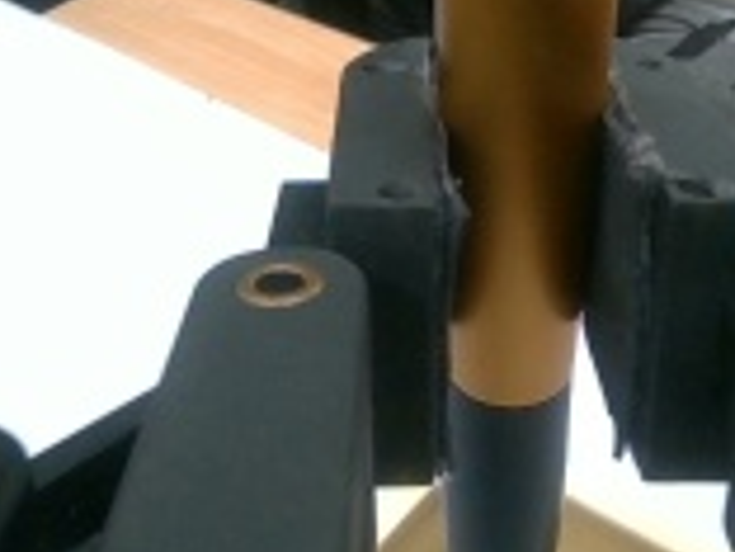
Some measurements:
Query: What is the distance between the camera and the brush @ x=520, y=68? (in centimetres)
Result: 9.0 cm.
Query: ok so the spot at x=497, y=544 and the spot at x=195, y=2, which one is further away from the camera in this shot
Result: The spot at x=195, y=2.
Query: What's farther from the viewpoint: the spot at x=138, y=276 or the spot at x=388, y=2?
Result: The spot at x=388, y=2.
